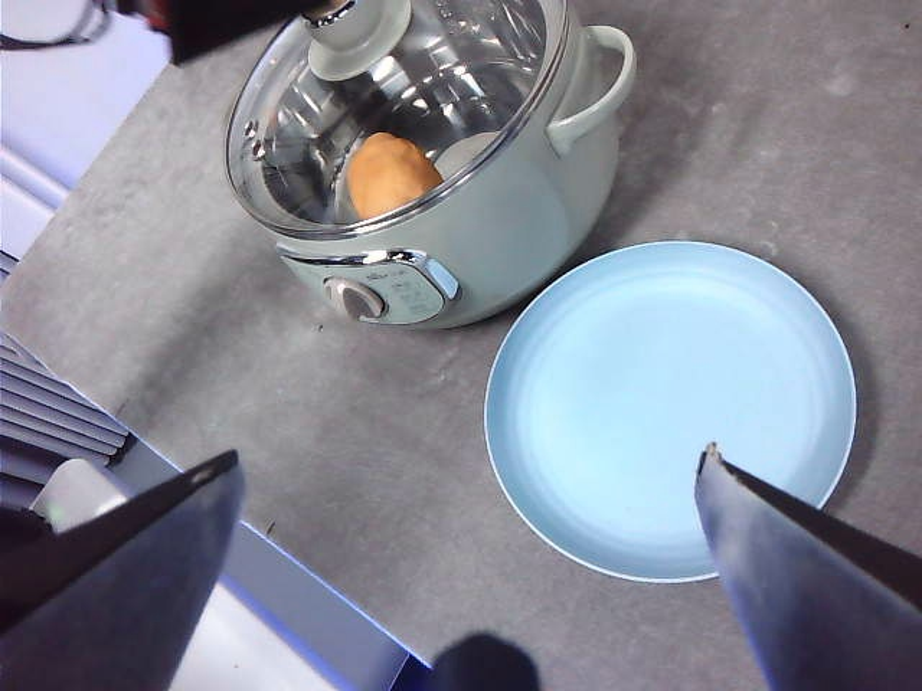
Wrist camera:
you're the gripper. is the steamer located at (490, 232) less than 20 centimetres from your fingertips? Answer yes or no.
No.
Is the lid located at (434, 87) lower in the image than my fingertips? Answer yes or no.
No.
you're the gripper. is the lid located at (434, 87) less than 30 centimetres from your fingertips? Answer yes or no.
No.
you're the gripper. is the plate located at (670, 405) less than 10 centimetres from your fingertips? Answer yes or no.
No.
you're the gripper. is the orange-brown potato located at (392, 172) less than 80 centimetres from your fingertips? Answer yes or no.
Yes.
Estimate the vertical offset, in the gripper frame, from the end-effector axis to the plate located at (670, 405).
Down: 10.0 centimetres.
